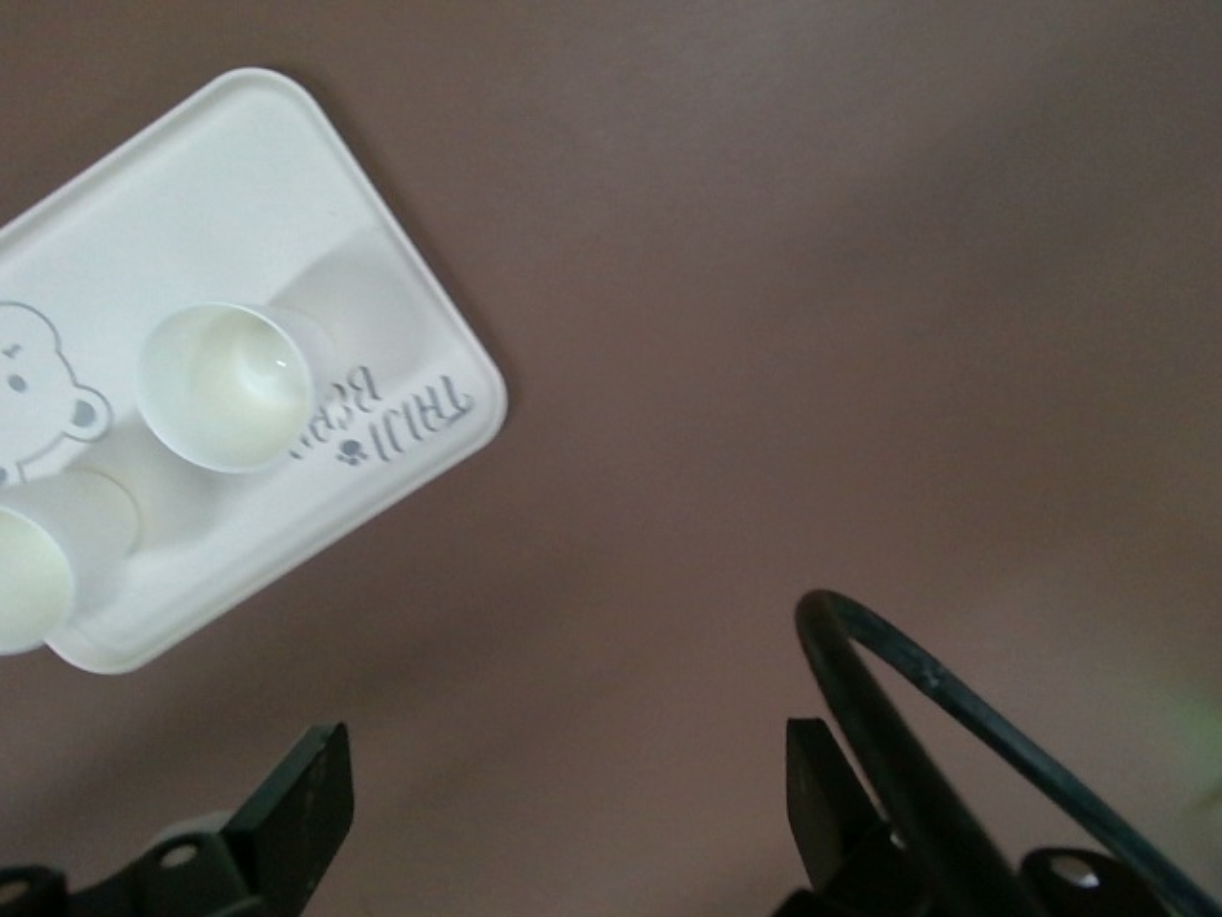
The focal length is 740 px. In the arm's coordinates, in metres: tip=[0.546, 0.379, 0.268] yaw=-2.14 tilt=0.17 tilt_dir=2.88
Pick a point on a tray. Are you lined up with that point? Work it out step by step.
Tray: pixel (289, 190)
Spot straight below the gripper: (565, 432)
Offset right in the image: about -0.137 m
Offset up in the image: about 0.134 m
Image right, in the arm's axes = (cos(yaw), sin(yaw)) = (cos(-2.14), sin(-2.14)) = (-0.539, -0.842)
Image up, in the arm's axes = (-sin(yaw), cos(yaw)) = (0.842, -0.539)
Move = offset right * image right + offset up * image up = -0.137 * (-0.539, -0.842) + 0.134 * (0.842, -0.539) = (0.187, 0.043) m
Target = tip + move = (0.546, 0.379) + (0.187, 0.043) = (0.733, 0.422) m
Length of the move = sqrt(0.187^2 + 0.043^2) = 0.192 m
Lined up (within 0.02 m)? 0.192 >= 0.02, so no
